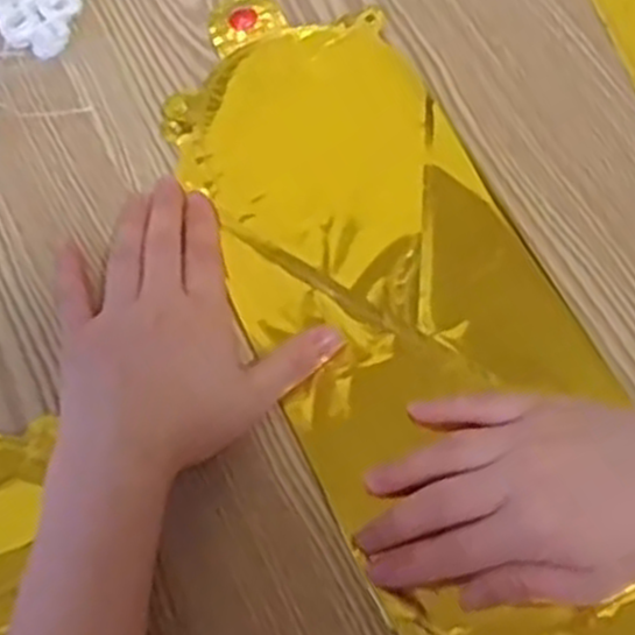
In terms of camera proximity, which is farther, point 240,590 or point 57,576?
point 240,590

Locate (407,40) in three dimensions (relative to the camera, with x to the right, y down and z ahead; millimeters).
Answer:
(47, -145, 498)

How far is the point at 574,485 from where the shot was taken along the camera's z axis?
367 mm

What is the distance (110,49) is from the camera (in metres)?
0.512

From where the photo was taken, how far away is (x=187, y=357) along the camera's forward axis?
0.412 meters

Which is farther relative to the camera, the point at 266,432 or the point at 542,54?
the point at 542,54

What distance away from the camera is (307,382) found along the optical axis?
43.1 centimetres

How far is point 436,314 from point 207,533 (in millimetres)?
144

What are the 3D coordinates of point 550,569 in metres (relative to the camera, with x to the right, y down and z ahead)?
(0.092, 0.100, 0.363)

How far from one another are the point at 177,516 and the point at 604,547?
0.183 meters

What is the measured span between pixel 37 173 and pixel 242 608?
0.244 meters

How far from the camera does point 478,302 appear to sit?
435 mm

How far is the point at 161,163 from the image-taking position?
48.5 centimetres

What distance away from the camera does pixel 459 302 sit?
0.436 meters

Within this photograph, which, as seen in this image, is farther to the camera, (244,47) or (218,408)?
(244,47)

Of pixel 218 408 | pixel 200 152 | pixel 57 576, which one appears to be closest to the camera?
pixel 57 576

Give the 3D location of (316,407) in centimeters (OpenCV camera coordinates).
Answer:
(0.0, 4.1, 42.5)

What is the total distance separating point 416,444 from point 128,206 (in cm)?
18.5

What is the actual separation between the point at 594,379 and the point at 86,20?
32.7 cm

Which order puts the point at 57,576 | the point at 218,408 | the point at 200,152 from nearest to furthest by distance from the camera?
the point at 57,576 < the point at 218,408 < the point at 200,152

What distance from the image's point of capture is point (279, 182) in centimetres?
47.0

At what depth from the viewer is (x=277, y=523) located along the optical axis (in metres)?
0.408

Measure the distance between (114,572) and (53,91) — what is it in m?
0.269
